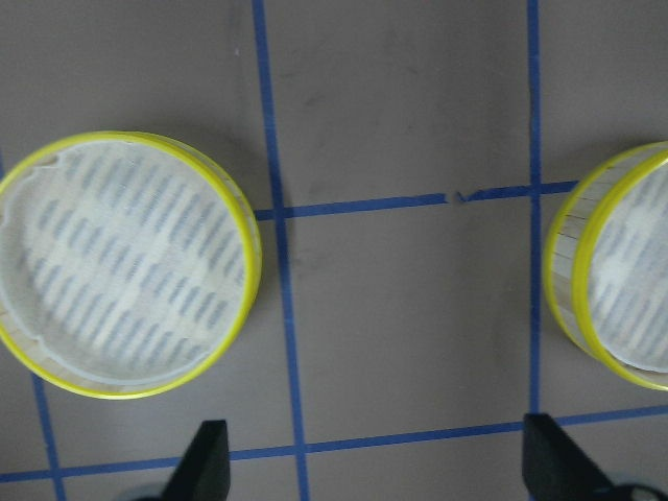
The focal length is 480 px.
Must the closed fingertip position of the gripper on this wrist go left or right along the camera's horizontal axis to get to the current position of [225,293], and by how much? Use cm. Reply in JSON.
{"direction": "left", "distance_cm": 11.1}

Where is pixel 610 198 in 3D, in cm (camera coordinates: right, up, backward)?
(22.4, 4.0, -40.0)

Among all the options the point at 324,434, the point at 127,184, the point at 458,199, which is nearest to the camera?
the point at 127,184

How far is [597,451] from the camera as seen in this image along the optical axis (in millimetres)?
503

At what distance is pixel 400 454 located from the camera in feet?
1.613

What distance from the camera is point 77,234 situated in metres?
0.409

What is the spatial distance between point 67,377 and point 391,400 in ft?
0.961

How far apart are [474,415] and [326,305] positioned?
7.51 inches

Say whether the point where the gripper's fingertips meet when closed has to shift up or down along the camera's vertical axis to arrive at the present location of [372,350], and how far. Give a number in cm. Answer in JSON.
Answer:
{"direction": "down", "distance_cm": 4.0}

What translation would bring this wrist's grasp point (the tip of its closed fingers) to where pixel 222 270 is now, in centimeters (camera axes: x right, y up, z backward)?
(-11.3, 3.9, -26.1)

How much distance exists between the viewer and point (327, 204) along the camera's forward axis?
17.46 inches

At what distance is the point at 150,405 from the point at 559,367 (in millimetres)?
407

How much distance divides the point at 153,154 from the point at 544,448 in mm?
365

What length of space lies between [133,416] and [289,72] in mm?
358

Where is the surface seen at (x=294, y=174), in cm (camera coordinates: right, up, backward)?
(-4.1, 6.6, -43.7)

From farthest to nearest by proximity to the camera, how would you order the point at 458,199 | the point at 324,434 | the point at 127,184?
the point at 324,434 > the point at 458,199 > the point at 127,184

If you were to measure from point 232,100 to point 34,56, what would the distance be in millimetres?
171

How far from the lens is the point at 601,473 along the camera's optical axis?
111 millimetres

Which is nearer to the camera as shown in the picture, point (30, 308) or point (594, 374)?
point (30, 308)

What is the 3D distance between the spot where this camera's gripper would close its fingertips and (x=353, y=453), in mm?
362

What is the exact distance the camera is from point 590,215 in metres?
0.411

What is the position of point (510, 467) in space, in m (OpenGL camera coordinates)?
(0.178, -0.229, -0.501)

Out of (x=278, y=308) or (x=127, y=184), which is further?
(x=278, y=308)

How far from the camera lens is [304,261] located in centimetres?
45.2

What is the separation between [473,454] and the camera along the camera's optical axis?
496 mm

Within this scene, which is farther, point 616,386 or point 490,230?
point 616,386

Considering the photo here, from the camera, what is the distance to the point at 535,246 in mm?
464
